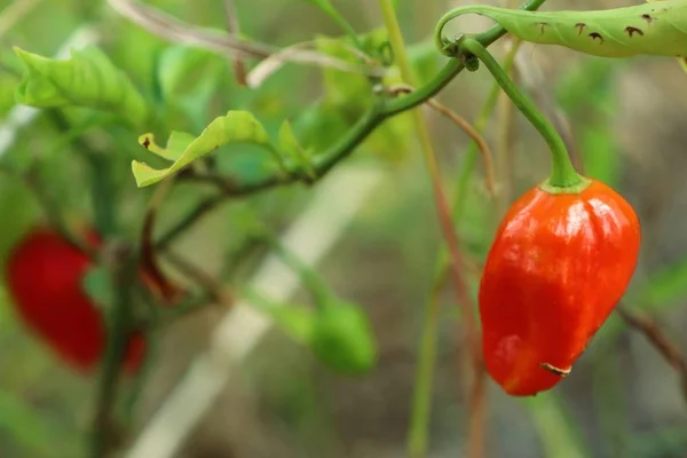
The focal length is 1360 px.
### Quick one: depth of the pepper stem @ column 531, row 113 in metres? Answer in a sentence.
I'd estimate 0.235 m.

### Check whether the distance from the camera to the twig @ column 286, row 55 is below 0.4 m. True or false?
true

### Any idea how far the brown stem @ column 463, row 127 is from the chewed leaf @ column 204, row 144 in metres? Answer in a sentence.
It comes to 0.071 m.

